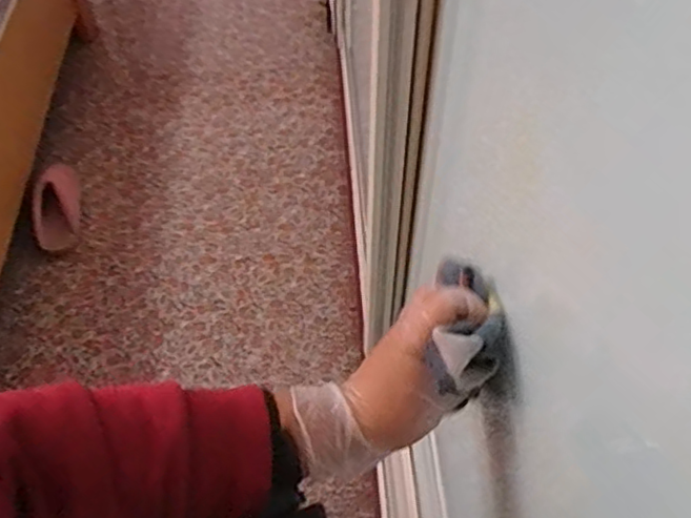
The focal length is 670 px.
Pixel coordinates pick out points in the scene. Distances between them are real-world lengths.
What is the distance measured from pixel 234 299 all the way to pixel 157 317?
15.2 centimetres

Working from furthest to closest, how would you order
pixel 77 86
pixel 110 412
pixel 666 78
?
pixel 77 86 > pixel 666 78 > pixel 110 412

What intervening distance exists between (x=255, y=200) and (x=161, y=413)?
1.13 metres

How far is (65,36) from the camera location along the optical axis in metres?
1.54

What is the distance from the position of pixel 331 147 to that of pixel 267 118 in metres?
0.20

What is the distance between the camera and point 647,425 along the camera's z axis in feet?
3.33

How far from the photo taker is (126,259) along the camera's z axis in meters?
1.38

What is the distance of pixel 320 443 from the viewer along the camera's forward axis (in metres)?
0.39

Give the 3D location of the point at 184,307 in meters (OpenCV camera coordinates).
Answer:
(-0.319, 0.096, 1.321)

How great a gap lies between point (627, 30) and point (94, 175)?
1116mm

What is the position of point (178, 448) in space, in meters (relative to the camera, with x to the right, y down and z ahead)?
(-0.092, 0.104, 0.366)

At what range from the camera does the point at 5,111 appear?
1.24 m

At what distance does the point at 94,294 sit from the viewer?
4.309ft

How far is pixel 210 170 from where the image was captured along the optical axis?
1535 millimetres

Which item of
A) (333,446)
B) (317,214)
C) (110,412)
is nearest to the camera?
(110,412)

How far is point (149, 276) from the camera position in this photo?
4.423 feet

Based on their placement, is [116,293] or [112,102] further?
[112,102]

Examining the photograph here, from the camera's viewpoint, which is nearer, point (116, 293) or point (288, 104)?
point (116, 293)

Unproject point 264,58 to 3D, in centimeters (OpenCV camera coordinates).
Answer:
(-21.7, -53.8, 178.4)

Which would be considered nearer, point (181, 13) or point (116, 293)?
point (116, 293)

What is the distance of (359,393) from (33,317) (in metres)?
1.06

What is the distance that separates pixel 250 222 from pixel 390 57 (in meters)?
0.86

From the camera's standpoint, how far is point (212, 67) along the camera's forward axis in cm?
174.6
